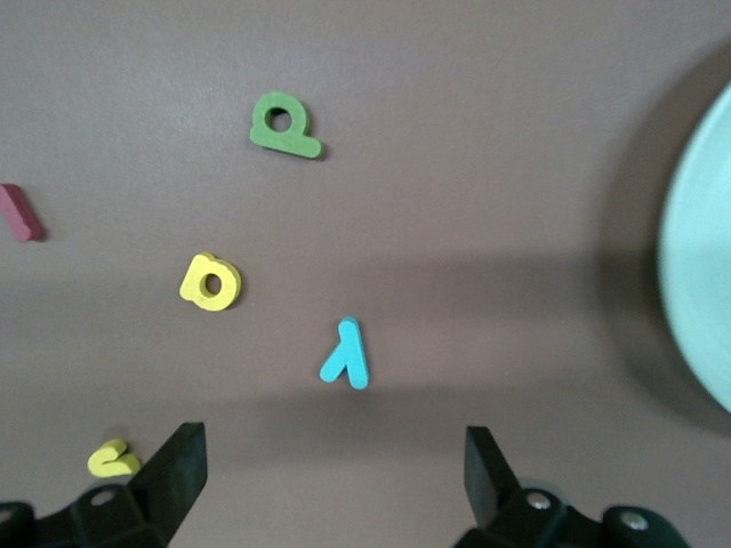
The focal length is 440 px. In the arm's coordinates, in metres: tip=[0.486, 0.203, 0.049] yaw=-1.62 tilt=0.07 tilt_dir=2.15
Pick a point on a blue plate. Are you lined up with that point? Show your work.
Blue plate: pixel (697, 222)
Going straight down, the gripper lands at: (351, 381)
Gap right in the picture ≈ 0.152 m
Gap up in the picture ≈ 0.076 m
Picture right, in the arm's axes = (cos(yaw), sin(yaw)) = (cos(-1.62), sin(-1.62)) = (-0.049, -0.999)
Picture up, in the arm's axes = (-sin(yaw), cos(yaw)) = (0.999, -0.049)
Move = gap right · picture right + gap up · picture up = 0.152 · (-0.049, -0.999) + 0.076 · (0.999, -0.049) = (0.068, -0.156) m
New position = tip + move = (0.486, 0.203) + (0.068, -0.156) = (0.554, 0.047) m
Length of the move = √(0.068² + (-0.156)²) = 0.170 m
Lined up (within 0.02 m)? 0.170 ≥ 0.02, so no
